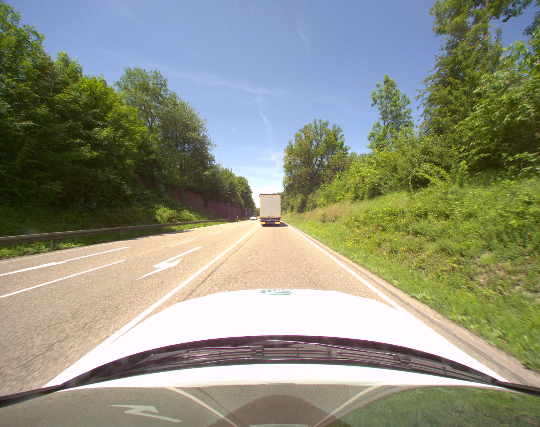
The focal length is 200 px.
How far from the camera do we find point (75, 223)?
41.2 ft

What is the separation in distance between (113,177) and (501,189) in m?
24.6

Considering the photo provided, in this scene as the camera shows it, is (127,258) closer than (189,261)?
No

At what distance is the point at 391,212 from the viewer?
8.81 m

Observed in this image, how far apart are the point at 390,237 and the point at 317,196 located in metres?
30.6

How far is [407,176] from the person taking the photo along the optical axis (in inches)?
416

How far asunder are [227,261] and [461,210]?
694 cm

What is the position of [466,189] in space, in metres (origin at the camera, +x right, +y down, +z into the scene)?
(6.50, -0.77, 6.79)

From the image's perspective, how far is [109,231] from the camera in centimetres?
1255

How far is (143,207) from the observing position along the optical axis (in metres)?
20.4

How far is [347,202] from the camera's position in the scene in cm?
1697

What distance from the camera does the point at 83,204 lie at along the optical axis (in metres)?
14.1

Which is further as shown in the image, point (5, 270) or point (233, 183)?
point (233, 183)

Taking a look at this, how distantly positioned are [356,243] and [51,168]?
17.6m

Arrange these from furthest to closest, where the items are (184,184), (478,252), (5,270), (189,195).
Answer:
1. (189,195)
2. (184,184)
3. (5,270)
4. (478,252)

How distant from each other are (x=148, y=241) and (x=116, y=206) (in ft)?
28.7

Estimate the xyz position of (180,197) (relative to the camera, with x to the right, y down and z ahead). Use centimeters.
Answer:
(-1548, -240, 3338)

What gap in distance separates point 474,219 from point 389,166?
967 centimetres

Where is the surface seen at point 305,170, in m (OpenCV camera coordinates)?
(6.21, -7.89, 39.04)

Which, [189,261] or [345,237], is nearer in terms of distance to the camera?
[189,261]

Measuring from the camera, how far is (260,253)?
25.8 ft

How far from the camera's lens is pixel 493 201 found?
5482 millimetres

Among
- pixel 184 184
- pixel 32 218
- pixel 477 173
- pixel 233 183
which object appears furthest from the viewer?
pixel 233 183
